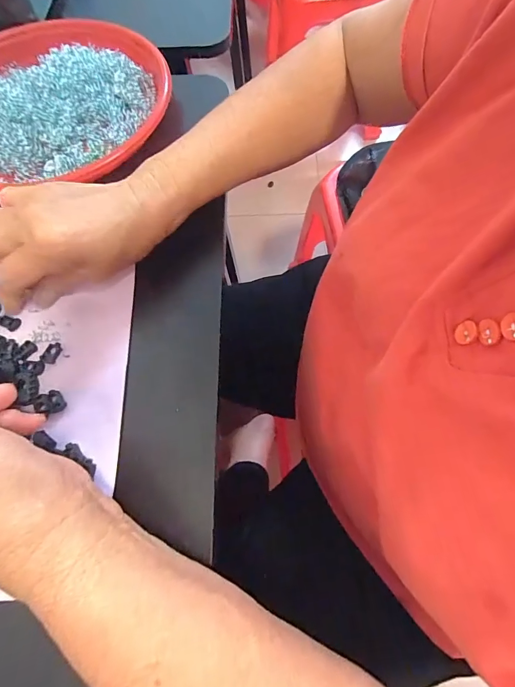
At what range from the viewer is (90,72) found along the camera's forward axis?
0.348 m

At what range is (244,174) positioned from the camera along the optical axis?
29.6cm

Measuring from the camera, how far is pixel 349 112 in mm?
299

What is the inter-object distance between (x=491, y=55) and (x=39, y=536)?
30.3cm

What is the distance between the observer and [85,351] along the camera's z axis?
296 mm

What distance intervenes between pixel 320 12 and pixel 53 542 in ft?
4.171

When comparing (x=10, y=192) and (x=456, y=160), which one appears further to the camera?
(x=10, y=192)

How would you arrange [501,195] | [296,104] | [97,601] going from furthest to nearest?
[296,104] > [97,601] > [501,195]

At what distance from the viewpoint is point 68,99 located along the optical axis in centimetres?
34.4

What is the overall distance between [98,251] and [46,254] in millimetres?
30

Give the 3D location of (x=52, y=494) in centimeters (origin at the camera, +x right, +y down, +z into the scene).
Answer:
(-9.0, 6.3, 19.0)

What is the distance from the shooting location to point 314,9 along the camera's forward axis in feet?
2.922

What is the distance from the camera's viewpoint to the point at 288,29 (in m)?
0.941

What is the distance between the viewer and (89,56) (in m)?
0.352

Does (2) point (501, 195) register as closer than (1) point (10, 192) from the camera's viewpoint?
Yes

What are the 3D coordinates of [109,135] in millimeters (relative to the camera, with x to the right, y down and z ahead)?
(-143, -207, 348)

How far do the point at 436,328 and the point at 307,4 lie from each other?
1.141 metres

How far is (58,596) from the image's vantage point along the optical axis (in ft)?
0.606

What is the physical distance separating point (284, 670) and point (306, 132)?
343 mm

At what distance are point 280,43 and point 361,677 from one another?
4.237 ft

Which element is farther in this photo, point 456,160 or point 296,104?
point 296,104

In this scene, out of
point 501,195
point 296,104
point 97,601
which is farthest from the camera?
point 296,104

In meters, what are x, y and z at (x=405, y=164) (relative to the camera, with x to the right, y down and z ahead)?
(0.095, -0.116, 0.218)
